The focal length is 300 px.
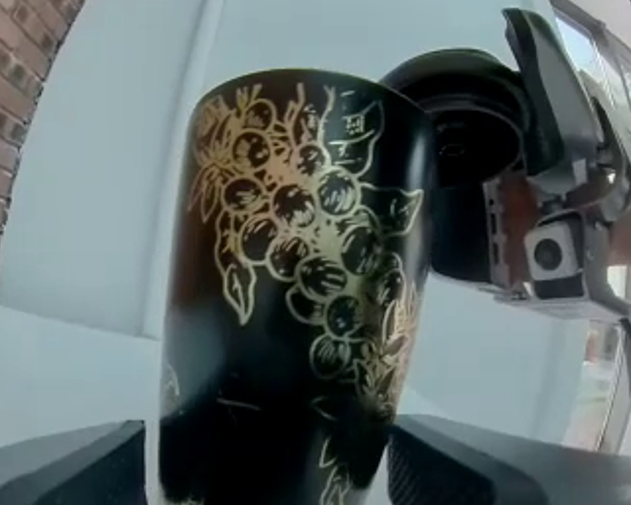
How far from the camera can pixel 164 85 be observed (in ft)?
1.712

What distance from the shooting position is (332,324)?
7.8cm

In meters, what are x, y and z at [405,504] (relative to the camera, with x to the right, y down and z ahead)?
(0.034, 0.085, 0.082)

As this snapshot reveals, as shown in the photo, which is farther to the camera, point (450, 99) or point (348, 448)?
point (450, 99)

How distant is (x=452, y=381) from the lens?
1.834 feet

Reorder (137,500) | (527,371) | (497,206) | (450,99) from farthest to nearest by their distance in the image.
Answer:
1. (527,371)
2. (497,206)
3. (450,99)
4. (137,500)

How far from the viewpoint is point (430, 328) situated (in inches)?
22.08

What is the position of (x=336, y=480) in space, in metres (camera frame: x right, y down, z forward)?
(0.009, 0.071, 0.079)

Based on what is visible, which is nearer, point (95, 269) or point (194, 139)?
point (194, 139)

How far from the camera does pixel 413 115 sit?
91mm

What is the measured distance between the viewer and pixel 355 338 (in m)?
0.080

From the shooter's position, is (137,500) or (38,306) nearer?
(137,500)

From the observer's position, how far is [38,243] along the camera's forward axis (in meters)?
0.447

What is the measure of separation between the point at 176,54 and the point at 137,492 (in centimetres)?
72.8

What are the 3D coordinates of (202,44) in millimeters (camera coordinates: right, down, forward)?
(-221, -447, 533)

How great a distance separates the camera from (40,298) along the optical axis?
436mm

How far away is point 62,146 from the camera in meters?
0.475

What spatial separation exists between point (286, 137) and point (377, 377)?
2.89 inches

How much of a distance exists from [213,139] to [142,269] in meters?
0.488

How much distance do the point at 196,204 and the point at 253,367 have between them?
0.050 meters

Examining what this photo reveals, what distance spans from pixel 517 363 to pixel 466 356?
0.497 ft

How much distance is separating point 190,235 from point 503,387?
73.9 centimetres

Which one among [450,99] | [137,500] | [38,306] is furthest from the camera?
[38,306]
